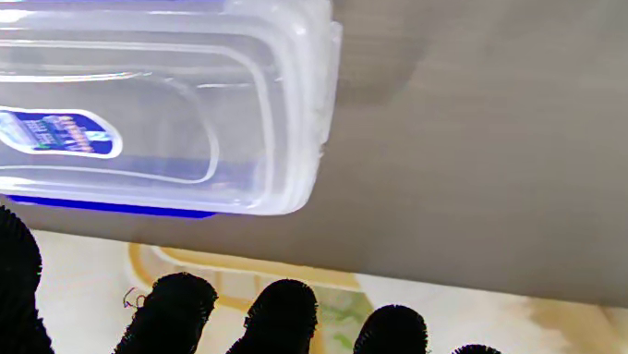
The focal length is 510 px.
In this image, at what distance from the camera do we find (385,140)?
322 mm

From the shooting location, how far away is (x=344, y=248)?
490mm

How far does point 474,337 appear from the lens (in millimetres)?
529

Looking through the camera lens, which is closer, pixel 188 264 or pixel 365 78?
pixel 365 78

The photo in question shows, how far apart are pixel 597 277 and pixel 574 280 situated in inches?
0.69

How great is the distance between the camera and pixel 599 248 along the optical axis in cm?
45.6

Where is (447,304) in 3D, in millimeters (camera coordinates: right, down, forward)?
(124, 124, 543)

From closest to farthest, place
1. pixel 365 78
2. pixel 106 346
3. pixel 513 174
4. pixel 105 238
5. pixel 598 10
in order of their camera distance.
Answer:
pixel 598 10 → pixel 365 78 → pixel 513 174 → pixel 106 346 → pixel 105 238

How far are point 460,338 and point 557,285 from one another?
0.337ft

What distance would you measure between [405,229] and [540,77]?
0.20m

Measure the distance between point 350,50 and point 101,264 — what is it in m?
0.36

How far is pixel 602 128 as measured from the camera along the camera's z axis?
30.5 centimetres

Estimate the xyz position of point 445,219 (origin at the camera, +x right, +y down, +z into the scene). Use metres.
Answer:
(0.096, 0.032, 0.421)

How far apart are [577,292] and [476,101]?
1.123 feet

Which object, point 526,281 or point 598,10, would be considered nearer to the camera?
point 598,10

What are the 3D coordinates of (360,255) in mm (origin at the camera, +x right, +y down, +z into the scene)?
(40, 74, 506)

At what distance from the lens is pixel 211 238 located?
19.29 inches

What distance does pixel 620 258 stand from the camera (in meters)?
0.47

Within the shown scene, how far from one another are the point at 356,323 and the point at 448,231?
133mm

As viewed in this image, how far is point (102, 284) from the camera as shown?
466 mm

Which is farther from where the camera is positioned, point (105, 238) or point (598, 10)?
point (105, 238)

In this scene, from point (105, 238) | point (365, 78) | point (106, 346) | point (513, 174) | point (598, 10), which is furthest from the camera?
point (105, 238)

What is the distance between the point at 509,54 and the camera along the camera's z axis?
251 millimetres
